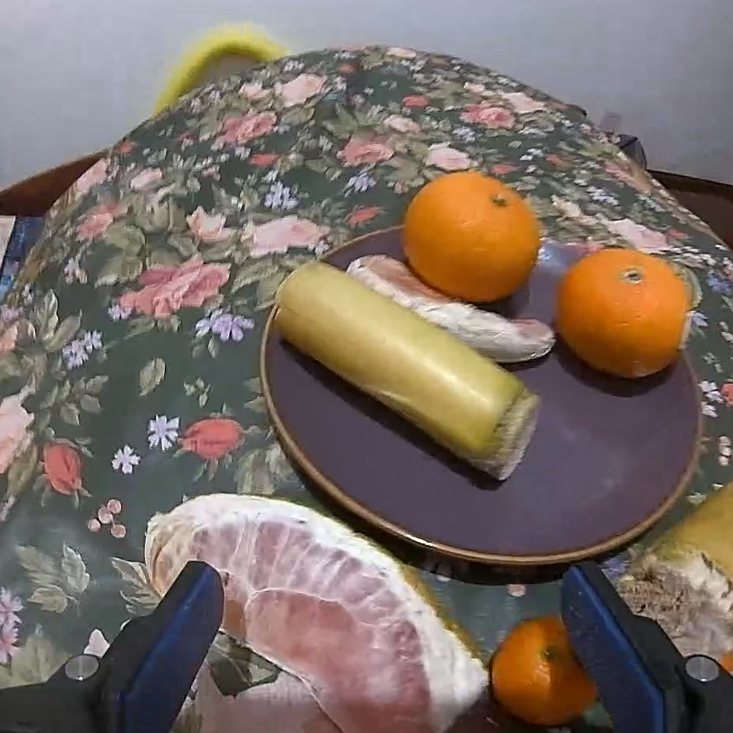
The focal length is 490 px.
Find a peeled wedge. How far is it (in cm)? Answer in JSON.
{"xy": [456, 311], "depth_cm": 19.5}
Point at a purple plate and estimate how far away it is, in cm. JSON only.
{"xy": [591, 466], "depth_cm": 18.4}
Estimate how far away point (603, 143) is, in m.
0.435
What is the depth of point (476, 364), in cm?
16.8
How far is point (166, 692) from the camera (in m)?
0.073
